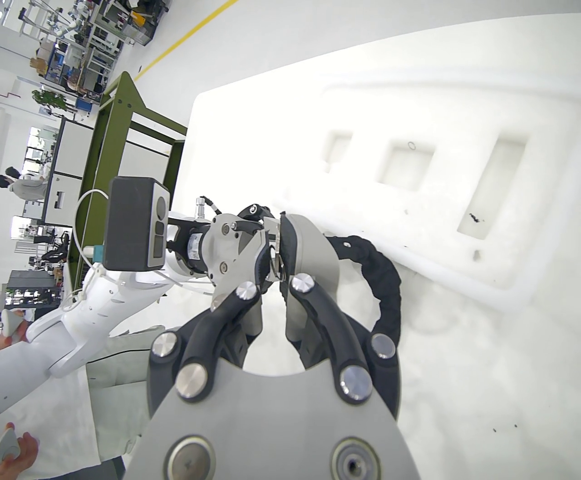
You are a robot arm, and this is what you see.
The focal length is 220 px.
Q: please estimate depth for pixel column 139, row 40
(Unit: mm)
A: About 3491 mm.
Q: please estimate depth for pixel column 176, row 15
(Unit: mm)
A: About 2638 mm.
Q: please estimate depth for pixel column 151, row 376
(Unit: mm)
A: About 63 mm.
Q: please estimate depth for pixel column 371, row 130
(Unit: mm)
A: About 266 mm.
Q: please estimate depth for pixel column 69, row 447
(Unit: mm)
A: About 483 mm.
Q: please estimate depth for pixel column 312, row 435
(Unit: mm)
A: About 49 mm.
